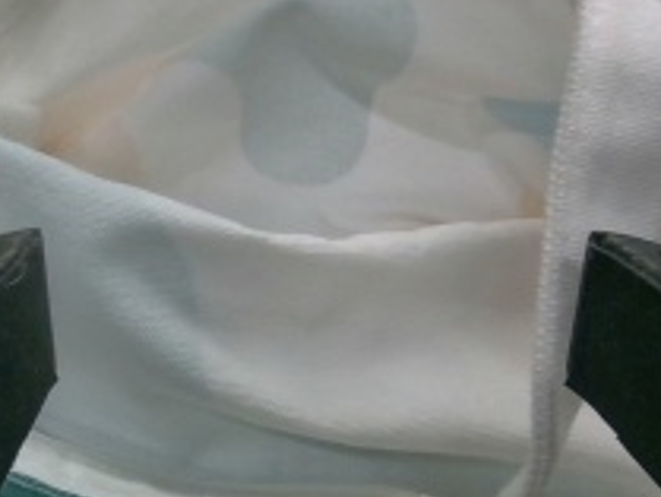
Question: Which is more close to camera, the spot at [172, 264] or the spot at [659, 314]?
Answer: spot at [659, 314]

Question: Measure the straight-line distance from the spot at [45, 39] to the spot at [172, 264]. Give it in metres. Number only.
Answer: 0.118

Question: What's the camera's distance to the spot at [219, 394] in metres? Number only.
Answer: 0.153

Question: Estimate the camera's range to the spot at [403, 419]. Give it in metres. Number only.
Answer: 0.151

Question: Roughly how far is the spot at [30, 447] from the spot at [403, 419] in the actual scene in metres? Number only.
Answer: 0.093

